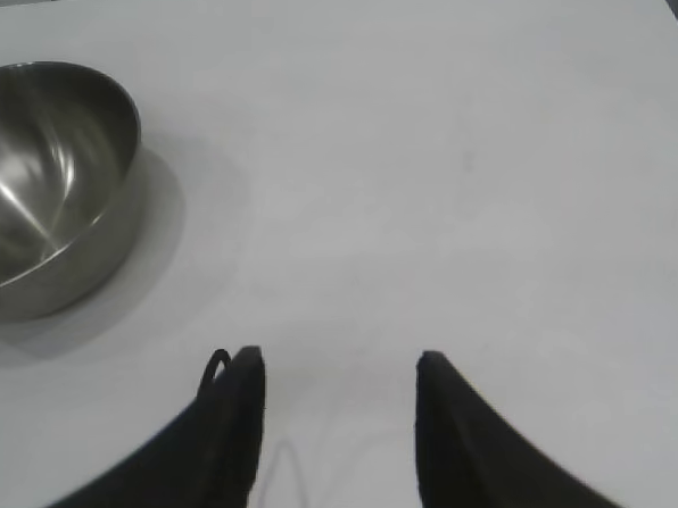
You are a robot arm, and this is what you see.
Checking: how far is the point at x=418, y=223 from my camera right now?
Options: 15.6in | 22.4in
15.6in
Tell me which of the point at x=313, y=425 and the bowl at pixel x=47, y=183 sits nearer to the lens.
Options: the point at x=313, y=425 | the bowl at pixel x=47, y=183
the point at x=313, y=425
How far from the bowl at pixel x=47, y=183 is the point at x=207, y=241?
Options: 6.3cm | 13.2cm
13.2cm
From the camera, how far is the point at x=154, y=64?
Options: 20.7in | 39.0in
20.7in
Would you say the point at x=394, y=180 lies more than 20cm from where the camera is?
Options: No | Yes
Yes
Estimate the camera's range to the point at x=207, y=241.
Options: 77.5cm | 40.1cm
40.1cm
